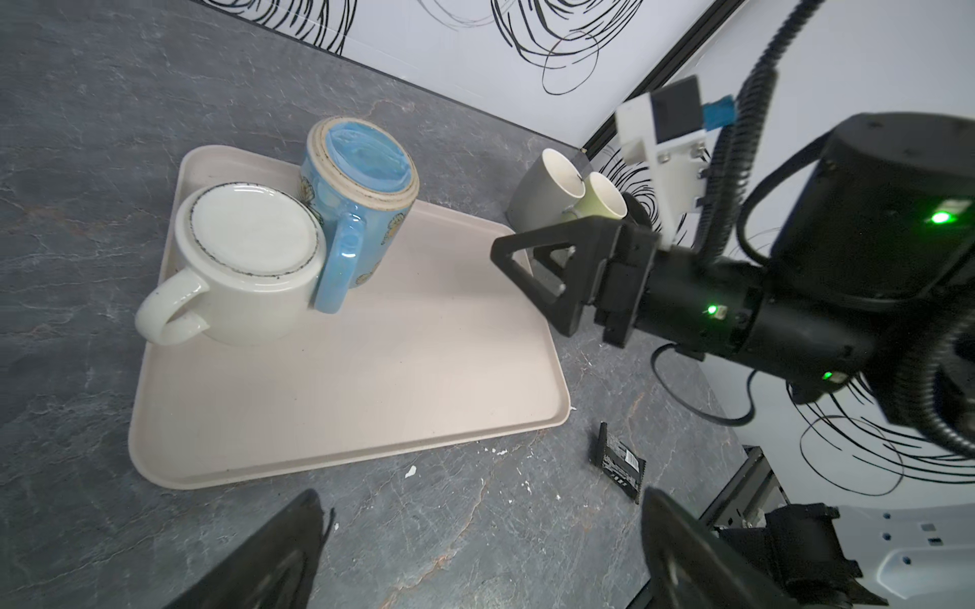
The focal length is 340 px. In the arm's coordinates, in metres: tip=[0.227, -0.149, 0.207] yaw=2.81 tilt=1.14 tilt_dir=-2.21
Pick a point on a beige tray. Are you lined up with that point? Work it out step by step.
Beige tray: at (431, 366)
Where the gripper would land if lowered vertically: (321, 534)
Offset right in the image: about 0.071 m
Offset up in the image: about 0.134 m
Image right, in the arm's axes = (cos(yaw), sin(yaw)) = (cos(2.81), sin(2.81)) = (-0.946, 0.326)
Image up, in the arm's axes = (-sin(yaw), cos(yaw)) = (-0.326, -0.946)
Move = offset right * image right + offset up * image up = 0.071 * (-0.946, 0.326) + 0.134 * (-0.326, -0.946) = (-0.111, -0.104) m
New position = tip + move = (0.227, -0.149) + (-0.111, -0.104) = (0.116, -0.253) m
Distance to move = sqrt((-0.111)^2 + (-0.104)^2) = 0.152 m
Lined up (within 0.02 m)? 0.152 >= 0.02, so no
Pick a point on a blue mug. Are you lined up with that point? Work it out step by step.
Blue mug: at (360, 182)
Where the gripper would land if lowered vertically: (321, 534)
Offset right in the image: about -0.044 m, after correcting for the viewing angle (in raw pixels, the point is right of the landing spot)
Offset up in the image: about 0.194 m
Image right, in the arm's axes = (cos(yaw), sin(yaw)) = (cos(2.81), sin(2.81)) = (-0.946, 0.326)
Image up, in the arm's axes = (-sin(yaw), cos(yaw)) = (-0.326, -0.946)
Move = offset right * image right + offset up * image up = -0.044 * (-0.946, 0.326) + 0.194 * (-0.326, -0.946) = (-0.022, -0.198) m
New position = tip + move = (0.227, -0.149) + (-0.022, -0.198) = (0.205, -0.347) m
Distance to move = sqrt((-0.022)^2 + (-0.198)^2) = 0.199 m
Lined up (within 0.02 m)? 0.199 >= 0.02, so no
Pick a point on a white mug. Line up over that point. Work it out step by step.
White mug: at (248, 244)
Where the gripper would land if lowered vertically: (321, 534)
Offset right in the image: about -0.094 m
Offset up in the image: about 0.142 m
Image right, in the arm's axes = (cos(yaw), sin(yaw)) = (cos(2.81), sin(2.81)) = (-0.946, 0.326)
Image up, in the arm's axes = (-sin(yaw), cos(yaw)) = (-0.326, -0.946)
Move = offset right * image right + offset up * image up = -0.094 * (-0.946, 0.326) + 0.142 * (-0.326, -0.946) = (0.043, -0.165) m
New position = tip + move = (0.227, -0.149) + (0.043, -0.165) = (0.270, -0.314) m
Distance to move = sqrt(0.043^2 + (-0.165)^2) = 0.171 m
Already lined up (within 0.02 m)? 0.171 >= 0.02, so no
